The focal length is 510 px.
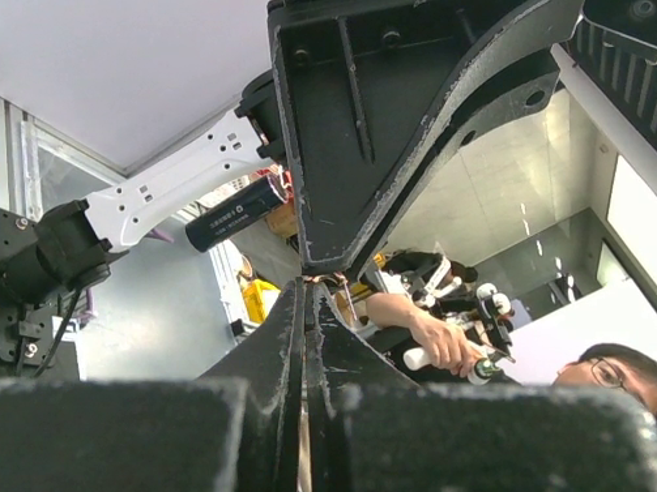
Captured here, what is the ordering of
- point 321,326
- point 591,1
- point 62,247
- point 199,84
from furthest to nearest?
point 199,84 → point 62,247 → point 591,1 → point 321,326

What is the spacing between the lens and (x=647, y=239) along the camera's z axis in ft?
13.163

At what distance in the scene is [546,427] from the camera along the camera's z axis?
3.3 cm

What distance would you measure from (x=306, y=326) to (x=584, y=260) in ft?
16.825

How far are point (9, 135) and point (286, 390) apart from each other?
777mm

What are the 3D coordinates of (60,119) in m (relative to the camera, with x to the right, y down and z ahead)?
(-0.423, -0.200, 0.779)

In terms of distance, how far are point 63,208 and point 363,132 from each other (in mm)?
460

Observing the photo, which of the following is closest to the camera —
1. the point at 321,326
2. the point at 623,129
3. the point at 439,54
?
the point at 321,326

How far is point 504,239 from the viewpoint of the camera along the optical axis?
4849 millimetres

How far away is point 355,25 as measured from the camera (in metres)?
0.162

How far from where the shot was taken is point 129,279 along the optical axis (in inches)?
30.52

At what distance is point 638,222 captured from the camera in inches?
160.07

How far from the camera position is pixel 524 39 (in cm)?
16.9

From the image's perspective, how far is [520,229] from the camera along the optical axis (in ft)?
15.744

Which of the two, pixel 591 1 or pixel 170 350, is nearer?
pixel 591 1

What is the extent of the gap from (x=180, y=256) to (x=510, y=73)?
83.8cm

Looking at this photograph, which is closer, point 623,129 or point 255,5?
point 255,5

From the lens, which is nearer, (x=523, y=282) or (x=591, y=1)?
(x=591, y=1)

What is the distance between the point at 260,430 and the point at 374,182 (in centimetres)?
11.2

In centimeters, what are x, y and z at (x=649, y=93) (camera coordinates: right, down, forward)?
(220.8, -105.2, 352.8)

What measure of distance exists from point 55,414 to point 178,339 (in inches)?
32.32

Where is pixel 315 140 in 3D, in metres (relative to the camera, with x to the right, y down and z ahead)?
(-0.004, -0.033, 0.157)

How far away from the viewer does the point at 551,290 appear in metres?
4.749
